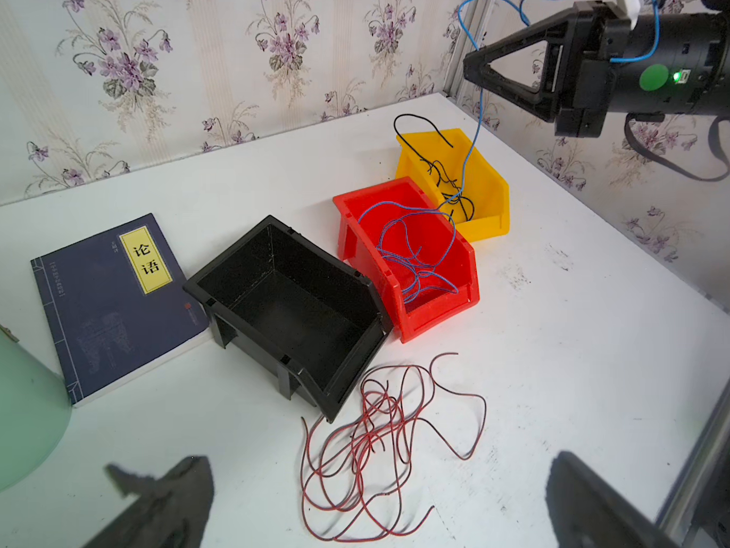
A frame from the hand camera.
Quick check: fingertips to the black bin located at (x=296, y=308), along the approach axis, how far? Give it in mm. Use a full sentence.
The fingertips would come level with the black bin located at (x=296, y=308) after a forward move of 299 mm.
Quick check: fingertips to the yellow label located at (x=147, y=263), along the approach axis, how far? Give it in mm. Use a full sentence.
The fingertips would come level with the yellow label located at (x=147, y=263) after a forward move of 313 mm.
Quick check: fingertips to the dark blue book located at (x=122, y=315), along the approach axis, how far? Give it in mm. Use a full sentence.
The fingertips would come level with the dark blue book located at (x=122, y=315) after a forward move of 255 mm.
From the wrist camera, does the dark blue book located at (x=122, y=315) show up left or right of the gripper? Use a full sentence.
With the gripper as reference, the dark blue book located at (x=122, y=315) sits to the left.
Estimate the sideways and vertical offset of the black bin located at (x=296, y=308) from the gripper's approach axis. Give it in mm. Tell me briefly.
Shift 100 mm to the left and 146 mm down.
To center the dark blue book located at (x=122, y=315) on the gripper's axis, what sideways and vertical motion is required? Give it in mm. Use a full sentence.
Move the gripper 273 mm to the left and 126 mm down.
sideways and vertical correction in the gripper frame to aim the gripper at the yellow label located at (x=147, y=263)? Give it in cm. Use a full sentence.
It's 27.2 cm to the left and 9.8 cm down in the gripper's frame.
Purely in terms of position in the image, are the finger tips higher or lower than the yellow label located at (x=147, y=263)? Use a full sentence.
In the image, the finger tips appear lower than the yellow label located at (x=147, y=263).
